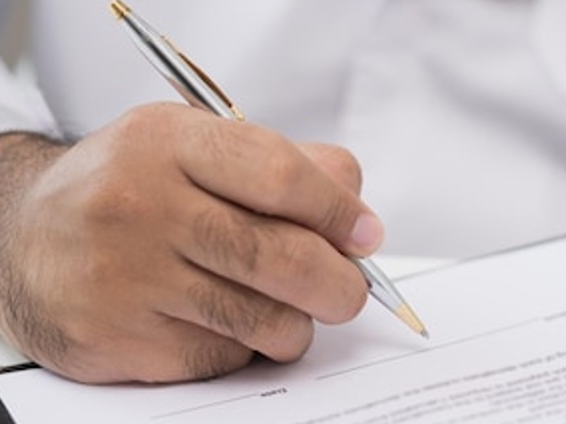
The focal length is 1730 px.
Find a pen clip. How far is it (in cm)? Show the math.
Location: (206, 80)
Endpoints: (162, 36), (242, 120)
Size in pixels = √((242 − 162)² + (120 − 36)²) = 116 px
Physical size ≈ 3.0 cm
Distance from the camera = focal length × physical size ÷ size in pixels = 1730 × 3.0 ÷ 116 = 44.7 cm
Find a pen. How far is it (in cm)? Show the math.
Location: (226, 108)
Endpoints: (114, 0), (429, 335)
Size in pixels = √((429 − 114)² + (335 − 0)²) = 460 px
Physical size ≈ 11.7 cm
Distance from the camera = focal length × physical size ÷ size in pixels = 1730 × 11.7 ÷ 460 = 44.0 cm
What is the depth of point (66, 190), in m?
0.43
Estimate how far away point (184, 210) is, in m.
0.42
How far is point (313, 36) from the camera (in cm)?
61.5
